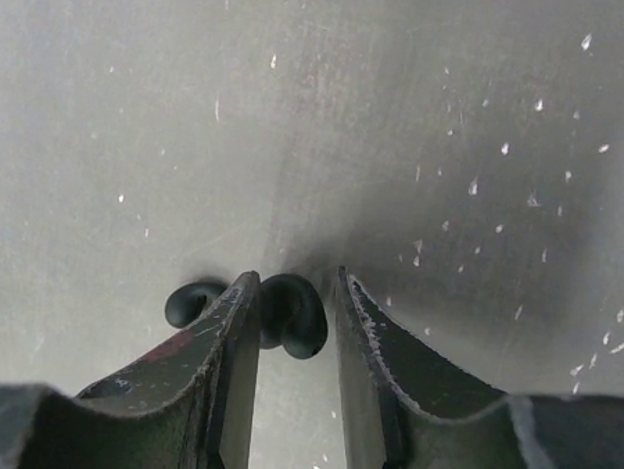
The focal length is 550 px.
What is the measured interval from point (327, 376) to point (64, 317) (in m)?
0.121

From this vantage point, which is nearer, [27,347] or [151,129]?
[151,129]

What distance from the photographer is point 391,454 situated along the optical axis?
6.4cm

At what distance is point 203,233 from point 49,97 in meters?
0.083

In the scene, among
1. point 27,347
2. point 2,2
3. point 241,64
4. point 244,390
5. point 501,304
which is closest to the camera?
point 244,390

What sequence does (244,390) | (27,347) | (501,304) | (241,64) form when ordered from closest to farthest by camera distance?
(244,390)
(501,304)
(241,64)
(27,347)

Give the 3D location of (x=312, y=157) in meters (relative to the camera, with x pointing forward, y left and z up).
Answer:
(0.149, 0.000, 0.021)

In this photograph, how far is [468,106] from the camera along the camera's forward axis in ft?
0.413

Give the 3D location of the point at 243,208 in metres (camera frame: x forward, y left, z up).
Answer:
(0.165, 0.021, 0.008)

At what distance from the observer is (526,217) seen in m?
0.125

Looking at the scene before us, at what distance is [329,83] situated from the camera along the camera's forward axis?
14.2cm

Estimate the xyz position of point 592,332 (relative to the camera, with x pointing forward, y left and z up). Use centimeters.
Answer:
(12.4, -6.4, -2.2)

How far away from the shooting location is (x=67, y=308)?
220 mm

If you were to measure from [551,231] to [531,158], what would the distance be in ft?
0.056

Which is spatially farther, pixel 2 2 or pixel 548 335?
pixel 2 2

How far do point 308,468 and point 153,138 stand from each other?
11.7 cm

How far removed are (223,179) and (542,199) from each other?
91 mm

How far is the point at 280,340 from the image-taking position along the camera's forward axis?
0.162 metres

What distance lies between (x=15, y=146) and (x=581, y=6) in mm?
202

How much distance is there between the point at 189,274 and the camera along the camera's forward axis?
18.2 cm

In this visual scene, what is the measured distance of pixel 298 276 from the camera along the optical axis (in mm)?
160

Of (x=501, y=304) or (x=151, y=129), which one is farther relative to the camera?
(x=151, y=129)

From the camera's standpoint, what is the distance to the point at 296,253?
0.522 feet
